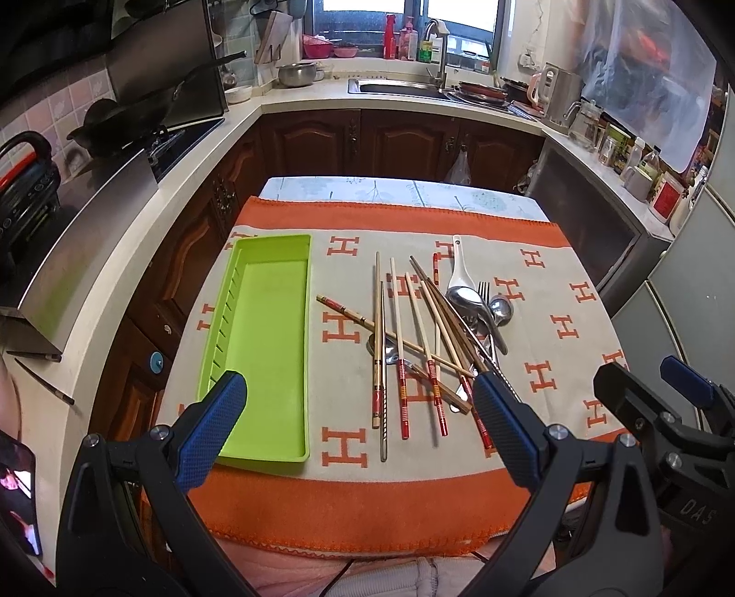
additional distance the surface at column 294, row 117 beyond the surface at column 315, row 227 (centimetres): 35.7
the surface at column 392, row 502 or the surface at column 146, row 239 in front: surface at column 392, row 502
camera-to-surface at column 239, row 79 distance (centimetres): 81.4
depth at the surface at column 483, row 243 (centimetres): 47.2
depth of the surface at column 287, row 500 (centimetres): 21.8
